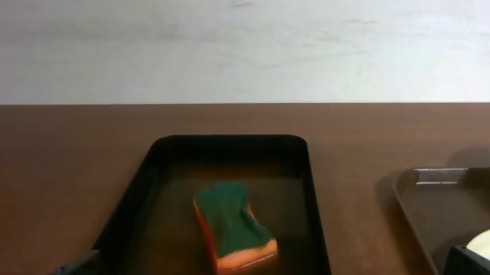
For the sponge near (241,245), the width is 1.9 inches.
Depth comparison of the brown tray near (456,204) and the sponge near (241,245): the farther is the brown tray.
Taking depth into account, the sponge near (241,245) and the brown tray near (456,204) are 9.7 inches apart.
